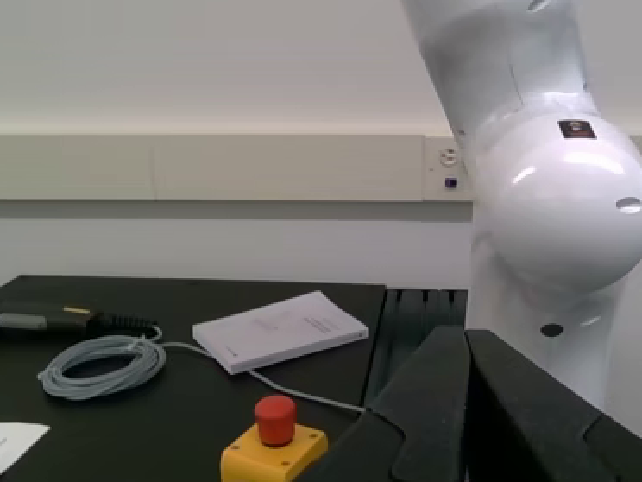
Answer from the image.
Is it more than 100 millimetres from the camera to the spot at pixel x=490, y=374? No.
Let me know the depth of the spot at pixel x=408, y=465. 62 millimetres.
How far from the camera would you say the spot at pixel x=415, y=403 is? 76 millimetres.
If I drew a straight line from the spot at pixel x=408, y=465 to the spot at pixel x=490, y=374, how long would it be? 25 millimetres.
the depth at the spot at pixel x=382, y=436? 69 millimetres.
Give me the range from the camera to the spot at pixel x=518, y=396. 76 millimetres.
